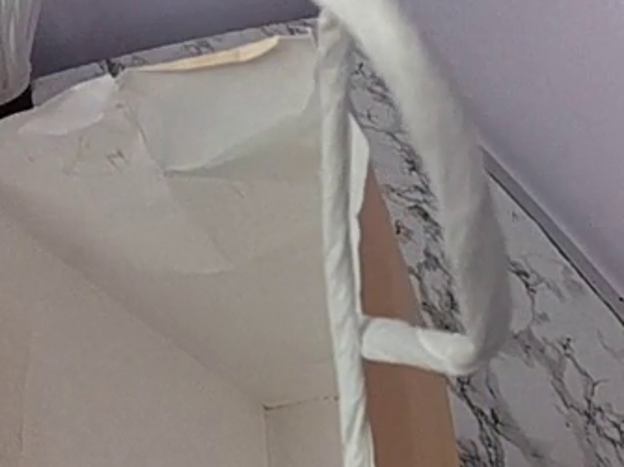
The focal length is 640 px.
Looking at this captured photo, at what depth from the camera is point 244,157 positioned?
17.4 cm

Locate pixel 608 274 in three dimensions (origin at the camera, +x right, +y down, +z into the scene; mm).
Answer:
(321, 41, 647)

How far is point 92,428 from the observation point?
0.641 ft

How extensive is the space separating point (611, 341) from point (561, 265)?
10.4 centimetres

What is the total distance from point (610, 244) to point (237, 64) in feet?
1.943

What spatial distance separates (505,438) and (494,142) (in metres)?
0.400

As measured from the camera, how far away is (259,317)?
0.249 m

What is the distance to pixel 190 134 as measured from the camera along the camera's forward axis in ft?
0.552

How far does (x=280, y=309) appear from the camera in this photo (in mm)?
246

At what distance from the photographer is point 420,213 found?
2.248ft

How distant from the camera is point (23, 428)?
0.545 ft

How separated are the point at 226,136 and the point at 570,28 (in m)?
0.561

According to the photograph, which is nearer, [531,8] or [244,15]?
[531,8]

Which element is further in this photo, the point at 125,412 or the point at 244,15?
the point at 244,15

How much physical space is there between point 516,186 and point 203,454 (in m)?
0.574

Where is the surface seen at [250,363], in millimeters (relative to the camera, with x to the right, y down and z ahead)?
(-28, 58, 281)

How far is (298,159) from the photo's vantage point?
0.175m

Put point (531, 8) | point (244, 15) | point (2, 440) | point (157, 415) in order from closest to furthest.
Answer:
point (2, 440) < point (157, 415) < point (531, 8) < point (244, 15)

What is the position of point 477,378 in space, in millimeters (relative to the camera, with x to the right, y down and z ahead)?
(146, 127, 544)

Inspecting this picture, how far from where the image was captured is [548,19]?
635 millimetres

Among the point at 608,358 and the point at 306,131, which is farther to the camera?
the point at 608,358

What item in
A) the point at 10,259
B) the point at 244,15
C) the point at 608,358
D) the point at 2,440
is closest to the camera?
the point at 2,440

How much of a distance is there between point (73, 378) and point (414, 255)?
0.482 meters
